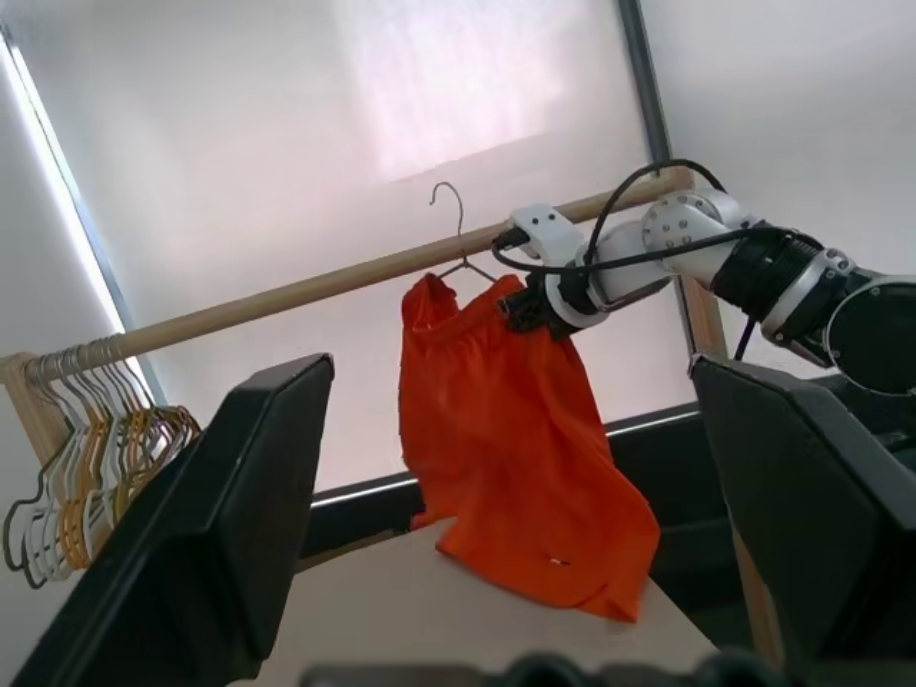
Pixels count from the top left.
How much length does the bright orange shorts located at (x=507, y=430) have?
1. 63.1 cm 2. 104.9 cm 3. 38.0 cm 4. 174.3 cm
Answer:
3. 38.0 cm
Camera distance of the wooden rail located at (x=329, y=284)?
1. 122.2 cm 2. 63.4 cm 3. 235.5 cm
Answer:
2. 63.4 cm
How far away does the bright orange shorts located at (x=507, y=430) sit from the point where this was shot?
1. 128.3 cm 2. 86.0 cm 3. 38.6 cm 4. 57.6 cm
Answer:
4. 57.6 cm
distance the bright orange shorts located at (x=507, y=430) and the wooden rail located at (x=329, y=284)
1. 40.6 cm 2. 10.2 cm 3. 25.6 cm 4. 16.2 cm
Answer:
3. 25.6 cm
